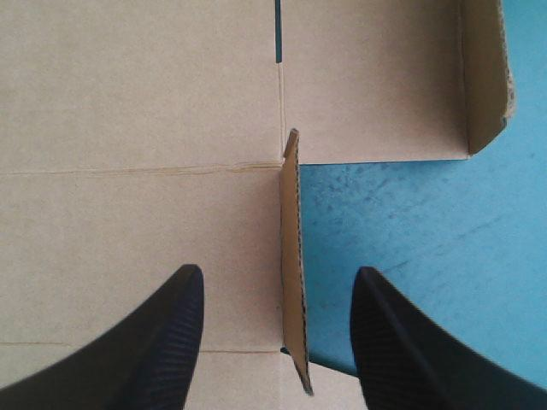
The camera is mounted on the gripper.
whats the distance to the box at pixel [128, 102] from the gripper fingers
I need it in meters. Digits only. Answer 'can't see it' if you can't see it.
0.178
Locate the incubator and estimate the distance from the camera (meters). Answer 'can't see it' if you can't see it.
can't see it
